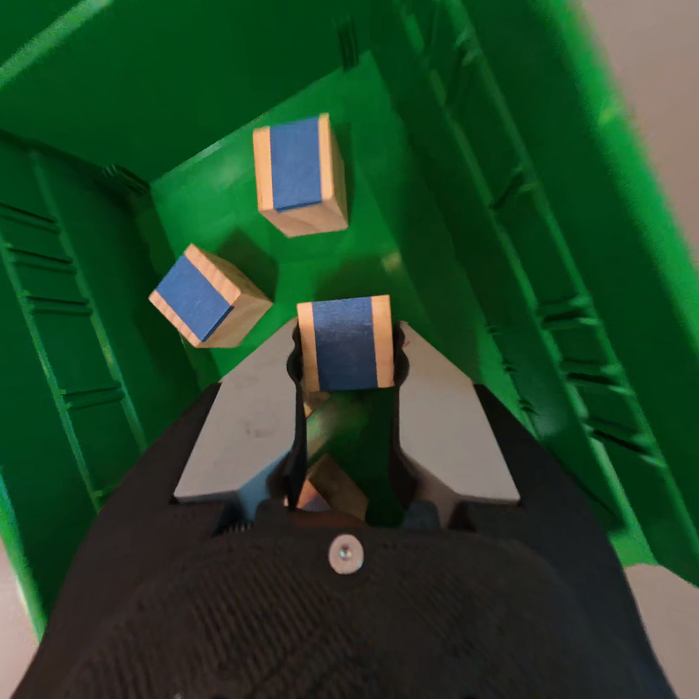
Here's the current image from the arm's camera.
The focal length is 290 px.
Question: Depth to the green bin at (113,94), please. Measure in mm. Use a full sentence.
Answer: From the lens, the green bin at (113,94) is about 144 millimetres away.

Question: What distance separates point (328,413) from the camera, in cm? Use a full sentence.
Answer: Point (328,413) is at a depth of 18.4 centimetres.

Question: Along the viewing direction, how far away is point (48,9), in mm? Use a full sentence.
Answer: The distance between the lens and point (48,9) is 115 millimetres.

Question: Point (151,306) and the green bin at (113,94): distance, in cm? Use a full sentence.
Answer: The actual distance between point (151,306) and the green bin at (113,94) is close to 10.7 centimetres.

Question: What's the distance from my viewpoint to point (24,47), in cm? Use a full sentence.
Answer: Point (24,47) appears at a camera distance of 12.1 centimetres.

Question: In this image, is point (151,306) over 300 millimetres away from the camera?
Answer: no

